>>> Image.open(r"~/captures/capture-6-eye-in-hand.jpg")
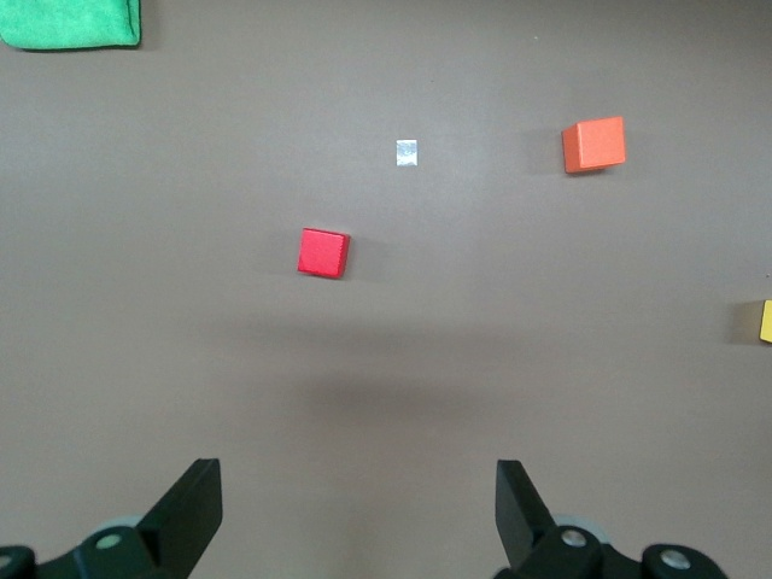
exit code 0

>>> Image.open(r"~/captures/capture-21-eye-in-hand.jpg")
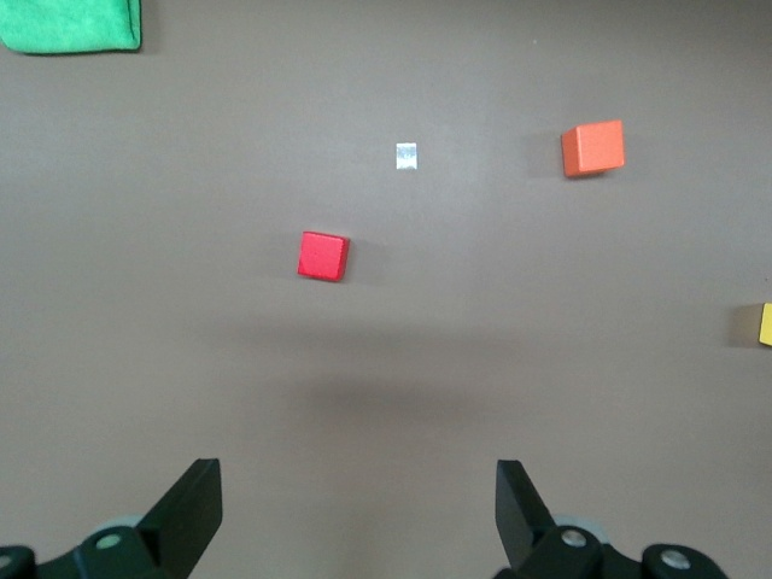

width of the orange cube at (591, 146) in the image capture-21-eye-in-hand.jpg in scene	2.6 inches.
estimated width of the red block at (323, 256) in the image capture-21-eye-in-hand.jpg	2.2 inches.
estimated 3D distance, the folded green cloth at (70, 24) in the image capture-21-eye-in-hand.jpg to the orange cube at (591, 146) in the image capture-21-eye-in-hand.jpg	23.3 inches.
